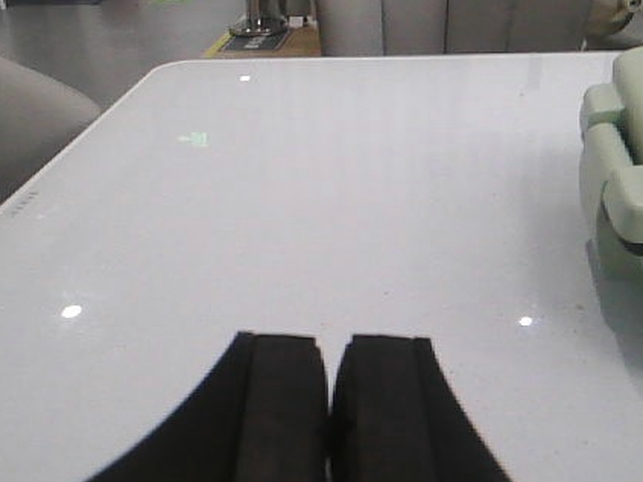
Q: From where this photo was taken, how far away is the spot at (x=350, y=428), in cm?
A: 9.0 cm
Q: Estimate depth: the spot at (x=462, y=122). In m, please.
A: 0.688 m
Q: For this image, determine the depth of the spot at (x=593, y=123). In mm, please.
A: 473 mm
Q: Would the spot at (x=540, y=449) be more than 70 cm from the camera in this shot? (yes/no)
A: No
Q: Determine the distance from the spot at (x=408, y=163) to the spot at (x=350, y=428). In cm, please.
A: 53.8 cm
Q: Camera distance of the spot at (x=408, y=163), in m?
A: 0.616 m
